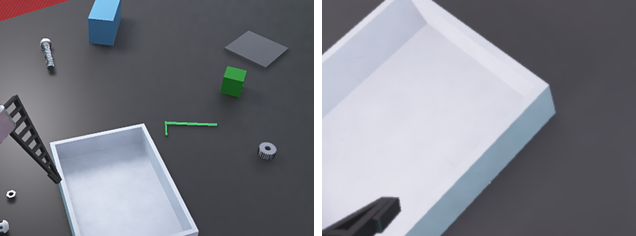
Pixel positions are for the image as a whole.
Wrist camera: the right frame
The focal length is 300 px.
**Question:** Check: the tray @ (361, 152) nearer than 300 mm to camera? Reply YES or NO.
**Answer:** YES

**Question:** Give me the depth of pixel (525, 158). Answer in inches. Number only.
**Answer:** 7

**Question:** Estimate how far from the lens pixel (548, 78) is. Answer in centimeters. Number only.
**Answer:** 20

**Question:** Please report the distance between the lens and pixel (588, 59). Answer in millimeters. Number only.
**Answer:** 191

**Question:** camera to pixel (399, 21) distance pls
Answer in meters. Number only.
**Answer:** 0.23

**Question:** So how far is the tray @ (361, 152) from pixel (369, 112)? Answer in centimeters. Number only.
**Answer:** 3

